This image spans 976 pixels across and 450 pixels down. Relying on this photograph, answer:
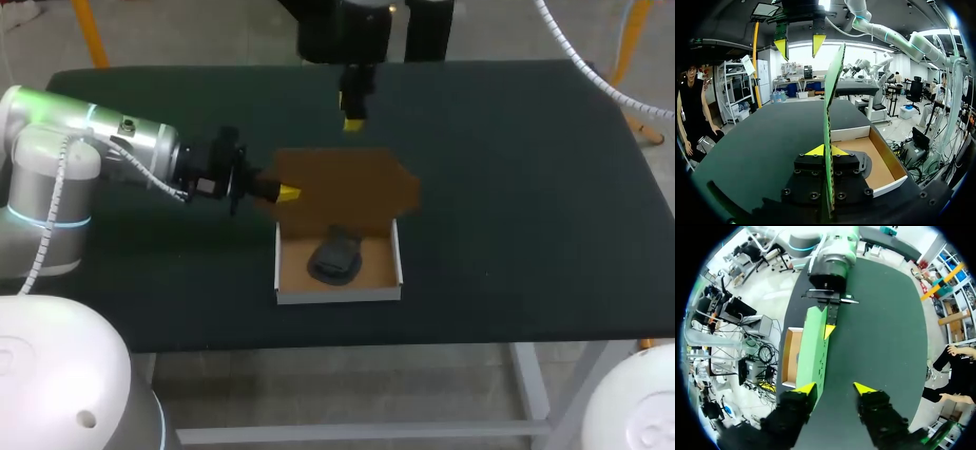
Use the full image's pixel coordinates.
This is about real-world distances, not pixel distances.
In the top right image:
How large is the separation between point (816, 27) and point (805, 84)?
14.535ft

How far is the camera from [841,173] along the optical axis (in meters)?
0.063

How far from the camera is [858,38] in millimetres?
3806

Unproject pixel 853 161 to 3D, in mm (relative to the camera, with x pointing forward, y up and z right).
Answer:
(74, -44, 23)

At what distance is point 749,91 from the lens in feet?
9.016

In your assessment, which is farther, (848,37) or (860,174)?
(848,37)

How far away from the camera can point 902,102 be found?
124.85 inches

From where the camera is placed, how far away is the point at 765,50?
3486mm

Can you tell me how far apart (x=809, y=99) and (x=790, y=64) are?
7.611 feet

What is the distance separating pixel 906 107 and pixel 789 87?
179.94 inches

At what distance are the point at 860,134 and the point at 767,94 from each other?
14.926ft

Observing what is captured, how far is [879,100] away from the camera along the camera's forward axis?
6.055 feet

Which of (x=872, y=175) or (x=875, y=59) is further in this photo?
(x=875, y=59)

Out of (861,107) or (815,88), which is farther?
(815,88)

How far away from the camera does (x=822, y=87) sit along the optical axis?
4496mm

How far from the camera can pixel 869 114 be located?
155.4cm

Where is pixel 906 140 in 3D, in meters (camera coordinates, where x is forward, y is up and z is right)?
(1.126, -0.485, 1.250)
